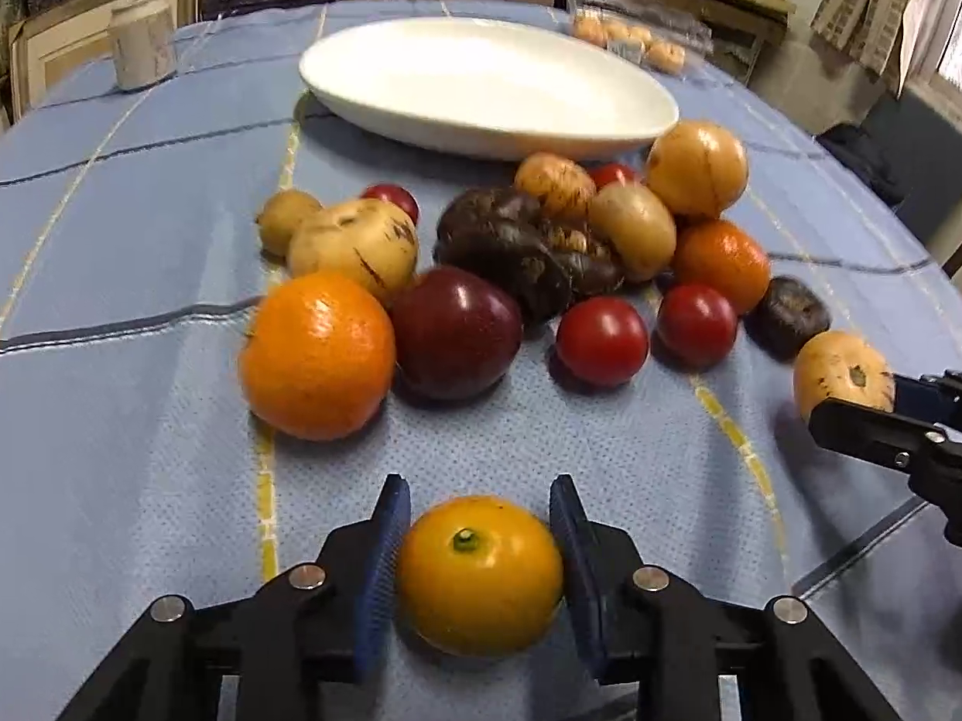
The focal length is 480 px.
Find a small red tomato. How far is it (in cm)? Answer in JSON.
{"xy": [600, 334], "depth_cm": 15.0}
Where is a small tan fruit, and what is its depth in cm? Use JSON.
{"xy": [286, 209], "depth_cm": 17.0}
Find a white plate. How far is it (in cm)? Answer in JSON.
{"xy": [463, 87], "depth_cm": 30.2}
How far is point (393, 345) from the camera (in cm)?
13.2
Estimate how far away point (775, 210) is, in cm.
28.0
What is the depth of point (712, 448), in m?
0.153
